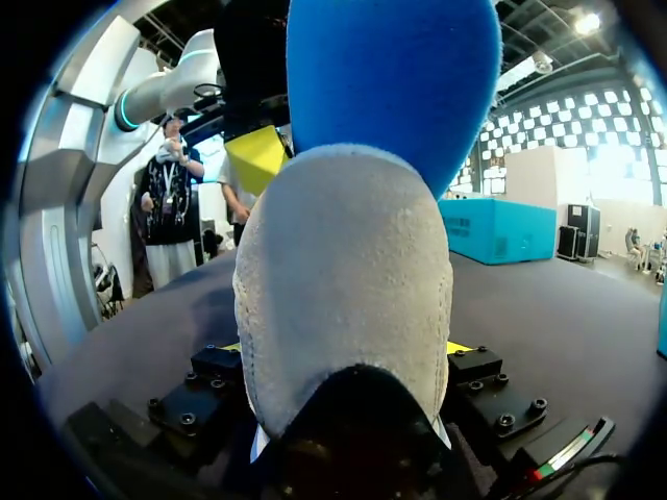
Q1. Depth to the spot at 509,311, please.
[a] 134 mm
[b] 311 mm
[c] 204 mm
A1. c

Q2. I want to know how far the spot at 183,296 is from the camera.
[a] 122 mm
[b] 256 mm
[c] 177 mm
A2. b

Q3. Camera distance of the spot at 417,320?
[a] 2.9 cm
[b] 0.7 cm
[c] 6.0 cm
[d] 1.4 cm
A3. c

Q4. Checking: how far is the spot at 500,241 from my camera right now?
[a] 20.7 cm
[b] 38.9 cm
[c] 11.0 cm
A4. b

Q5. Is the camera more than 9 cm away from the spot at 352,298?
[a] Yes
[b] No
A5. b

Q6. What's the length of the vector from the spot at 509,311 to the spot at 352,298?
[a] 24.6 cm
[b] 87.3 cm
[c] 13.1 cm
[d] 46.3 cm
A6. a

